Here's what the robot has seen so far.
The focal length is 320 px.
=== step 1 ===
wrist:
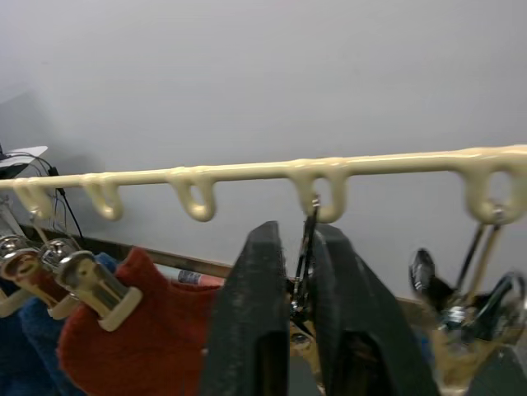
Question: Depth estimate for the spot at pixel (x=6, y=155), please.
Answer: 94.0 cm

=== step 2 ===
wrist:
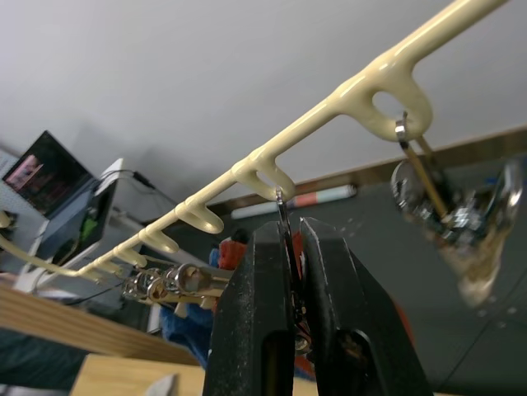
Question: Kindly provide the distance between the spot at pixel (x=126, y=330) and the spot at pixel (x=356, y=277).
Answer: 54.9 cm

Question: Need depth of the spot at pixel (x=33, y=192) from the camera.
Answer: 119.6 cm

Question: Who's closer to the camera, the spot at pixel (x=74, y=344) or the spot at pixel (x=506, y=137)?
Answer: The spot at pixel (x=74, y=344)

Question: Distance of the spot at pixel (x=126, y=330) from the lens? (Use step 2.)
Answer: 51.7 cm

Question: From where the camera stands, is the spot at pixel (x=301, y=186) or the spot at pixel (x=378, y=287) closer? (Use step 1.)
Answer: The spot at pixel (x=378, y=287)

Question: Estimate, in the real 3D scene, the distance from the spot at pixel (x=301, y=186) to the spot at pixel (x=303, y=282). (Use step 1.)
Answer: 3.1 cm

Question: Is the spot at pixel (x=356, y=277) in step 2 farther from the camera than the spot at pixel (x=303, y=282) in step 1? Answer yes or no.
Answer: No

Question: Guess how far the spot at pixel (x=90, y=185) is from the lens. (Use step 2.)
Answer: 114.5 cm

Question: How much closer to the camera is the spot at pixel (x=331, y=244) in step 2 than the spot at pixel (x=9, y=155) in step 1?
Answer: 86.1 cm

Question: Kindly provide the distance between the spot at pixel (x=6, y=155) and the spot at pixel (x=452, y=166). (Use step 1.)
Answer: 118.3 cm

